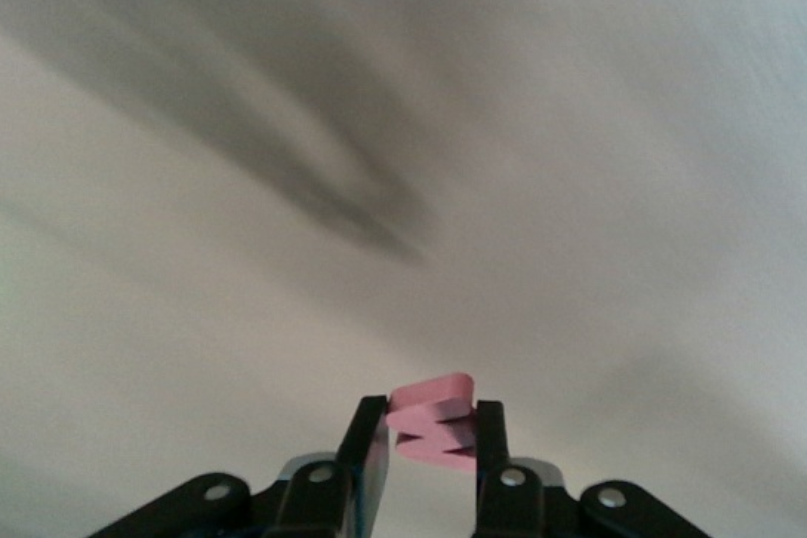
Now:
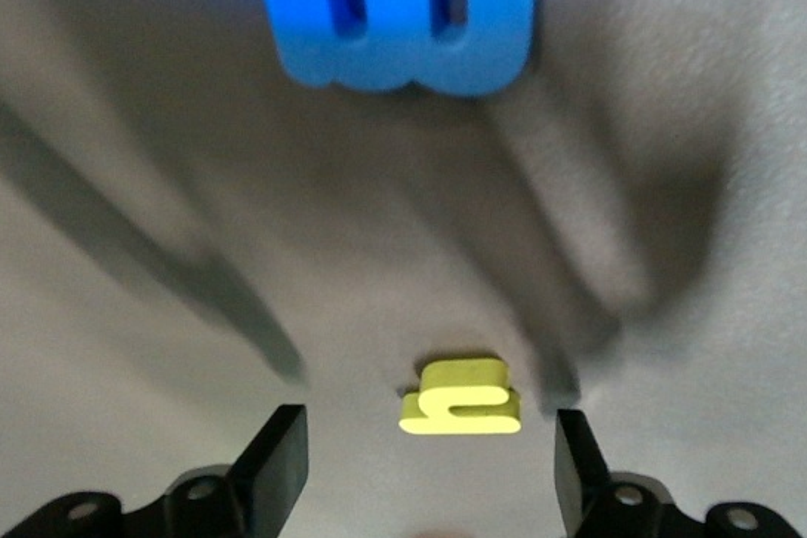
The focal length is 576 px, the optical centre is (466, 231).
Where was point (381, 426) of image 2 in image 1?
out of view
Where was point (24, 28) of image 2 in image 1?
[731, 469]
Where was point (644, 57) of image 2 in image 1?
out of view
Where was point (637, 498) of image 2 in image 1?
on the gripper
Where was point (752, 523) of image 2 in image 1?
on the gripper
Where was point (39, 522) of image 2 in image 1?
on the gripper
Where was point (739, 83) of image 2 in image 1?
out of view
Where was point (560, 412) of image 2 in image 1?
on the gripper
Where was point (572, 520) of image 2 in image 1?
on the gripper
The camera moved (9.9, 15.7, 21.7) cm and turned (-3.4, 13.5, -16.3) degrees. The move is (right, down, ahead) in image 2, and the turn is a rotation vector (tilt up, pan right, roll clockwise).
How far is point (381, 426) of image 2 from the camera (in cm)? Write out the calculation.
In image 1: out of view, so can't triangulate
Estimated depth ≈ 17.2 cm
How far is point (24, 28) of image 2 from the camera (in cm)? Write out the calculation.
In image 1: (731, 469)
Lens distortion: small
With the camera's turn undone = (731, 469) rotated by (3.4, -13.5, 16.3) degrees = (513, 458)
Parallax in x = 513 - 24 = 489 px
Pixels from centre = 513 - 466 = 47 px
Depth = (focal length · move right - pixels from centre · move ahead) / parallax = (576 · 9.9 - 47 · 21.7) / 489 = (5702.4 - 1019.9) / 489 = 4682.5 / 489 = 9.6 cm
